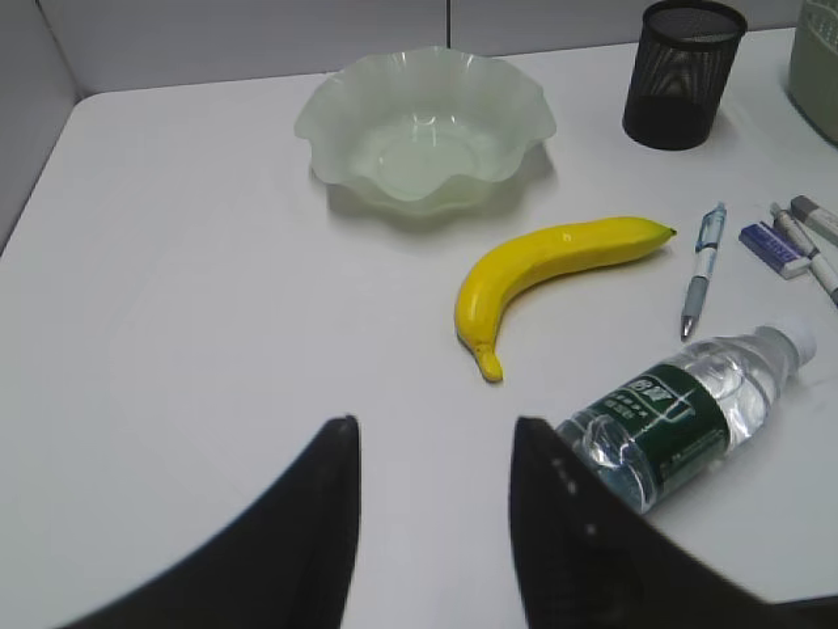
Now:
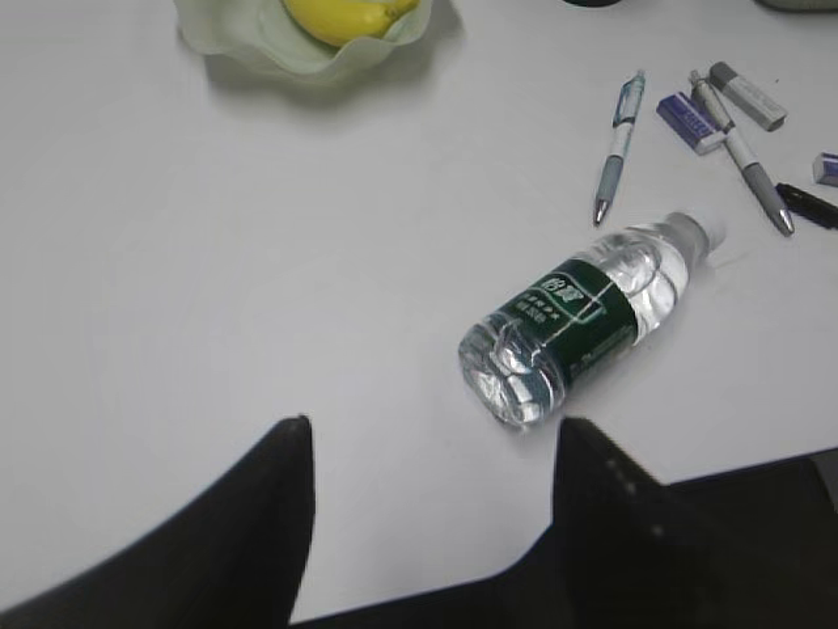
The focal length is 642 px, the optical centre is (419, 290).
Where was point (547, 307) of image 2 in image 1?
[635, 405]
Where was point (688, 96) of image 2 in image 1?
[769, 225]
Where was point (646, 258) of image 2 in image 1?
[734, 366]
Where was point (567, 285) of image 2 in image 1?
[655, 385]
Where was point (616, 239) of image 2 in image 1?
[703, 346]
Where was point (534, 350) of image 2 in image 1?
[623, 444]
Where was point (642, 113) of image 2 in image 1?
[724, 240]
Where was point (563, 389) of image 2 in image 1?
[654, 488]
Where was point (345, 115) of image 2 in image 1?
[443, 238]
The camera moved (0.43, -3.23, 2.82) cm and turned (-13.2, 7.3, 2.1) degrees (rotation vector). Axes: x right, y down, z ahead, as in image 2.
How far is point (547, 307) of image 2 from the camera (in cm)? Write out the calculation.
Same point in image 1: (635, 405)
Lens distortion: small
Corrected for the turn = (635, 405) rotated by (13.2, -7.3, -2.1) degrees = (546, 248)
Parallax in y = 248 - 307 = -59 px
Pixels from centre = 248 - 290 = -42 px
Depth = (focal length * move down - pixels from centre * move ahead) / parallax = (642 * (-3.23) - (-42) * 2.82) / (-59) = (-2073.66 - (-118.44)) / (-59) = -1955.22 / (-59) = 33.1 cm
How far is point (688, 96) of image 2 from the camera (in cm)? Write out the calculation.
Same point in image 1: (769, 225)
Lens distortion: small
Corrected for the turn = (769, 225) rotated by (13.2, -7.3, -2.1) degrees = (679, 66)
Parallax in y = 66 - 96 = -30 px
Pixels from centre = 66 - 290 = -224 px
Depth = (focal length * move down - pixels from centre * move ahead) / parallax = (642 * (-3.23) - (-224) * 2.82) / (-30) = (-2073.66 - (-631.68)) / (-30) = -1441.98 / (-30) = 48.1 cm
